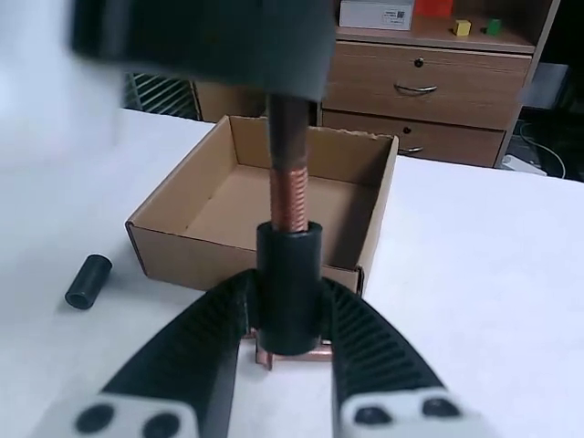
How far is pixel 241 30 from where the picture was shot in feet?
0.260

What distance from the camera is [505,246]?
0.323m

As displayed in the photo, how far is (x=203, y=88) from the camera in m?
1.271

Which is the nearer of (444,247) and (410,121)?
(444,247)

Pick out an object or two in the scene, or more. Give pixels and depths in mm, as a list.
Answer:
- loose black sleeve (88, 282): 274 mm
- black cylindrical sleeve (289, 284): 115 mm
- open brown cardboard box (183, 247): 261 mm
- white bench (474, 275): 300 mm

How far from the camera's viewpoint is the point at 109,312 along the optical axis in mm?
271

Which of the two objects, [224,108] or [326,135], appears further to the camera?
[224,108]

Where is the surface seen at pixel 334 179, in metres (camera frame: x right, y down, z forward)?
(0.033, -0.039, 0.398)

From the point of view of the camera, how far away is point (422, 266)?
0.306m

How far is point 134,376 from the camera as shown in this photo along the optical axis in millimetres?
82

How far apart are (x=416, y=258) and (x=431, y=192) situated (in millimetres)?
92

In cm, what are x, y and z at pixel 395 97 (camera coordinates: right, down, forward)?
(29.0, -37.1, 125.1)

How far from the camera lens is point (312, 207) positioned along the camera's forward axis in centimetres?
36.5

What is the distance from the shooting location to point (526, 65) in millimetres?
1072

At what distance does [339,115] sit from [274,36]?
1.317 meters

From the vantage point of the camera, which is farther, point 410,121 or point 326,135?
point 410,121

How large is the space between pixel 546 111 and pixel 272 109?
7.900ft
